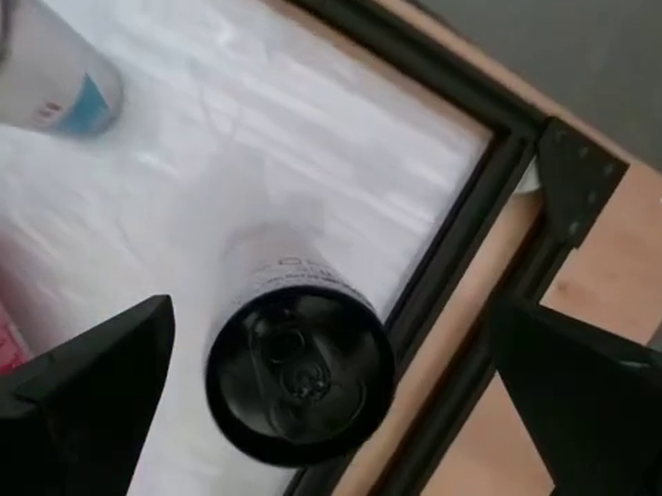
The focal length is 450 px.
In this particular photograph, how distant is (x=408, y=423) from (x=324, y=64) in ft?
0.780

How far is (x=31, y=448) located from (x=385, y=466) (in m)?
0.295

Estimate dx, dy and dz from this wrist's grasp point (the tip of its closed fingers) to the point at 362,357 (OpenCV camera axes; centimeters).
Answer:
(0.9, 1.2, 1.8)

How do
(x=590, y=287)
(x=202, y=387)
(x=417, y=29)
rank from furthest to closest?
(x=590, y=287) → (x=202, y=387) → (x=417, y=29)

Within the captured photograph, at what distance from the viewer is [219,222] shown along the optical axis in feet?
0.871

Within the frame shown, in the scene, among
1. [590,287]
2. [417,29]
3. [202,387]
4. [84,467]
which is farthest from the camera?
[590,287]

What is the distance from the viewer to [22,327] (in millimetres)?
251

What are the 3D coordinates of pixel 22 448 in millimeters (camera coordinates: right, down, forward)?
(-36, 24, 49)

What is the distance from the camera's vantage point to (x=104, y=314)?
26.0 cm

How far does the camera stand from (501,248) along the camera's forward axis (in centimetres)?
29.9

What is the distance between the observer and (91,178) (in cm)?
24.6

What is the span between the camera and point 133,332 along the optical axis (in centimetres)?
7.8

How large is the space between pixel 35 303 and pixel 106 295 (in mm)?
43

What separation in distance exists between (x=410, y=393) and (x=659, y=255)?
0.196 meters

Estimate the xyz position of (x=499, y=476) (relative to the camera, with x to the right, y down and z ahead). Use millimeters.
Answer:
(118, 160, 323)

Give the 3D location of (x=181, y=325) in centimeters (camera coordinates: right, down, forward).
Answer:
(-9.3, 4.9, 27.0)

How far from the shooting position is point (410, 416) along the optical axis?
0.305 metres

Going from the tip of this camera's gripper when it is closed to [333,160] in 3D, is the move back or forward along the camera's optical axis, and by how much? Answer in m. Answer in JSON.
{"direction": "forward", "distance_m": 0.165}

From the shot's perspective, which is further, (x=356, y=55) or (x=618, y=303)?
(x=618, y=303)

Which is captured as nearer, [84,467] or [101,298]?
[84,467]

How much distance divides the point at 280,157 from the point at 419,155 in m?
0.087

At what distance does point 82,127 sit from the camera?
209 millimetres

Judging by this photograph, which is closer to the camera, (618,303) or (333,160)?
(333,160)

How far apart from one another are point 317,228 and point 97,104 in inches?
5.51

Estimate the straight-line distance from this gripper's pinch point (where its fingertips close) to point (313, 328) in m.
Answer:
0.016

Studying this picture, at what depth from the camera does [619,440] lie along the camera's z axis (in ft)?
0.251

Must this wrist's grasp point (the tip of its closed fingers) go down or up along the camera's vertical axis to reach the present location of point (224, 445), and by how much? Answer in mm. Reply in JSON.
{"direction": "down", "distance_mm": 112}
